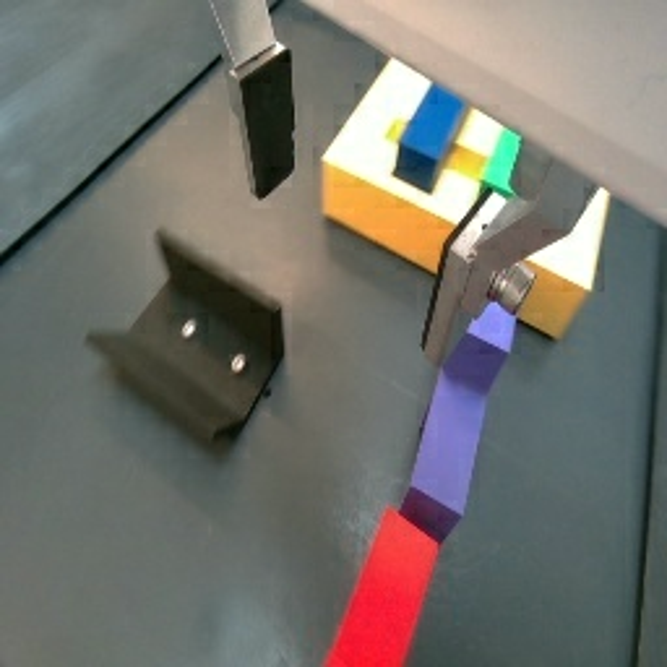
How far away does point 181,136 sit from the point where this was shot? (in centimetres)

about 46.2 centimetres

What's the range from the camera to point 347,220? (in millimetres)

about 394 millimetres

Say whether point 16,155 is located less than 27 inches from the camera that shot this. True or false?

true

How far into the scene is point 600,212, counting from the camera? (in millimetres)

about 340 millimetres

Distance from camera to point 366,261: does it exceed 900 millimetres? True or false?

false

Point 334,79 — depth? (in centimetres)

about 51.9 centimetres

